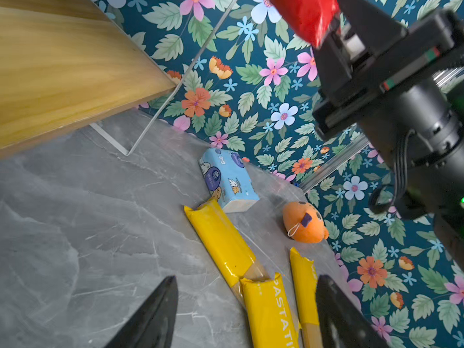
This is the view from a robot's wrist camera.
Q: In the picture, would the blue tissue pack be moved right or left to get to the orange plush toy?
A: Right
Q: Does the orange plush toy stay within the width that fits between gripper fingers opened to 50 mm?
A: No
